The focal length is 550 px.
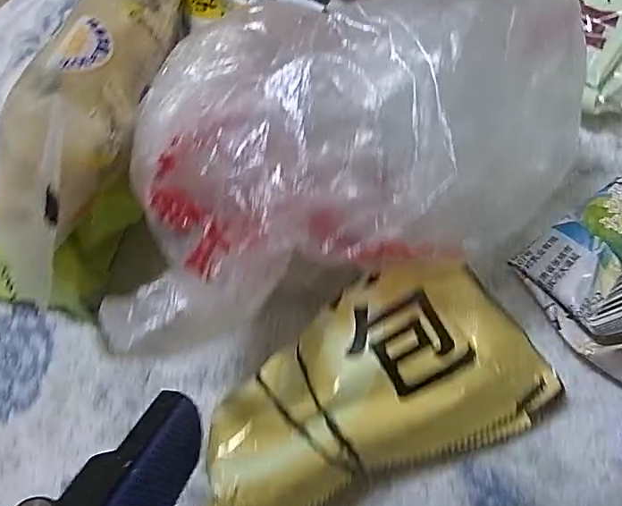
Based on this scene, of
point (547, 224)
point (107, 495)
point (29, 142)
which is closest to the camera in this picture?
point (107, 495)

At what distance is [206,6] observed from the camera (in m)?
0.18

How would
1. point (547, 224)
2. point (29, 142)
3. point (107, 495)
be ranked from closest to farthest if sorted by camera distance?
point (107, 495), point (29, 142), point (547, 224)

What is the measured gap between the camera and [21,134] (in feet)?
0.34

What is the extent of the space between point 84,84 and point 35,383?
0.296ft

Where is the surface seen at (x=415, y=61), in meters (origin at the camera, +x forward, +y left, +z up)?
(0.090, -0.017, 0.033)

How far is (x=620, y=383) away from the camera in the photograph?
102 millimetres

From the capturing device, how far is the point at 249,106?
0.09 meters

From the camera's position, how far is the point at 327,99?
91 mm

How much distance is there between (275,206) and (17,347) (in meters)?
0.12

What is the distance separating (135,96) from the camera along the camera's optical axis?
12.1 cm

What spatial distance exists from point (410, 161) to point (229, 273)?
3.6 centimetres

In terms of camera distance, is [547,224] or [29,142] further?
[547,224]

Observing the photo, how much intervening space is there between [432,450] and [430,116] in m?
0.06

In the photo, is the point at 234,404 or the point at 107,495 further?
the point at 234,404

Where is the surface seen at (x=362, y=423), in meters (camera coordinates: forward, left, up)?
(0.095, -0.008, -0.030)

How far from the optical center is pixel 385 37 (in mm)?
92

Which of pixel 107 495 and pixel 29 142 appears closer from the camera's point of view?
pixel 107 495

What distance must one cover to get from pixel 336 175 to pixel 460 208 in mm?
23

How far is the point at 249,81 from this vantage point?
0.10 meters

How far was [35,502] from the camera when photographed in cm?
7.7

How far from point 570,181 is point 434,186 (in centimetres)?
5.8

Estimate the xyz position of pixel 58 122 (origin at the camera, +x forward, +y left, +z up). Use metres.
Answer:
(0.098, 0.050, 0.025)
